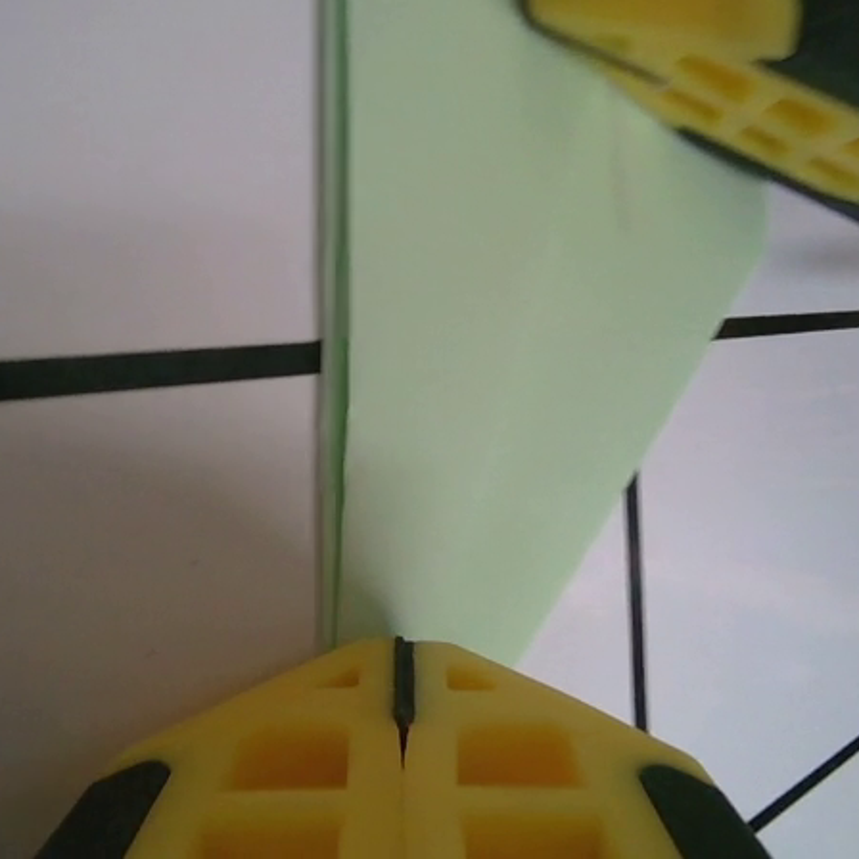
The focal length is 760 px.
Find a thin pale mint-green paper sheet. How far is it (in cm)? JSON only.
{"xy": [539, 255], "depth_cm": 11.2}
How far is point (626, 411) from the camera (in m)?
0.125
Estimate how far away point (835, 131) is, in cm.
9.3
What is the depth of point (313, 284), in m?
0.091
